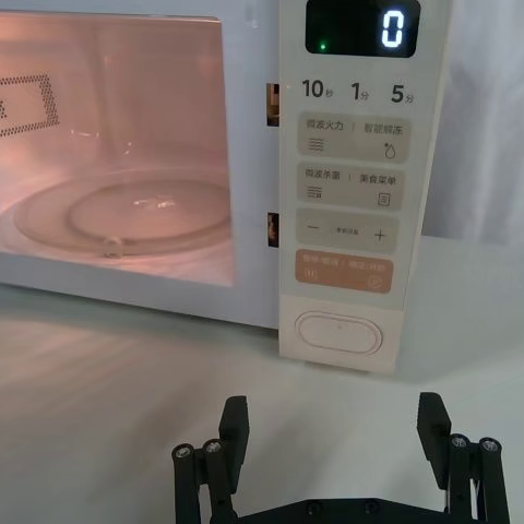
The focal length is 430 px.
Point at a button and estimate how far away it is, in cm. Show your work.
Pixel: (321, 330)
Endpoints: (296, 326), (381, 339)
Size in pixels = √((381 - 296)² + (339 - 326)²) = 86 px
Physical size ≈ 5.6 cm
Depth = focal length · physical size / size in pixels = 430 · 5.6 / 86 = 28.0 cm
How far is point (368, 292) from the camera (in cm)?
26.1
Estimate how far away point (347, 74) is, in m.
0.210
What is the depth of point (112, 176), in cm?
51.7
